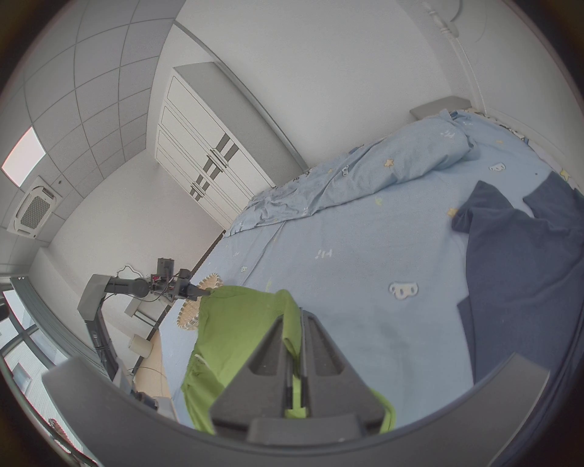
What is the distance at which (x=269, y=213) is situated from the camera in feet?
2.876

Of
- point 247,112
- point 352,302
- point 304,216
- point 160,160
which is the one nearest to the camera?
point 352,302

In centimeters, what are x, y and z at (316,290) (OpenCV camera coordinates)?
(6.1, 13.3, 35.7)

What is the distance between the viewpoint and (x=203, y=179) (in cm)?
174.2

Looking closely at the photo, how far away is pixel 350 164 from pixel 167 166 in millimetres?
2481

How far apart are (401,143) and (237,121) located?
1.325 meters

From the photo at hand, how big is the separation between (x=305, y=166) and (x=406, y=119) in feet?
3.516

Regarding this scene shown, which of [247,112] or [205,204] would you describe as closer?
[247,112]

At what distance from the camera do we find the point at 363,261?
33.0 centimetres

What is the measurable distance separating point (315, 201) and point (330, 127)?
1072mm

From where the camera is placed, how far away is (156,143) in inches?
60.02

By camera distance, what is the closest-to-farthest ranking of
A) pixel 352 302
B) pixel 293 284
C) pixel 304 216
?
1. pixel 352 302
2. pixel 293 284
3. pixel 304 216

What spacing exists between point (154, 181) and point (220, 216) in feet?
5.685

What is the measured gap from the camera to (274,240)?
67.5 cm

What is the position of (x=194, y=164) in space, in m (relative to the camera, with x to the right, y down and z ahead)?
(-1.143, -0.813, 1.591)

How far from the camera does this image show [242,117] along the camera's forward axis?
1216 millimetres

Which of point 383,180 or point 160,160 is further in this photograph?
point 160,160

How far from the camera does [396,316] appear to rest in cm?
20.9

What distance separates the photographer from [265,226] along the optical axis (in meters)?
0.889

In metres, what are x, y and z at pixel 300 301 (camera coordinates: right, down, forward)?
(0.022, 0.162, 0.361)

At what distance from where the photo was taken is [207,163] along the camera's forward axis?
4.915ft

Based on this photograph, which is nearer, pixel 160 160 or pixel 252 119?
pixel 252 119

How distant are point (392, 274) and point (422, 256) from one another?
0.226 ft
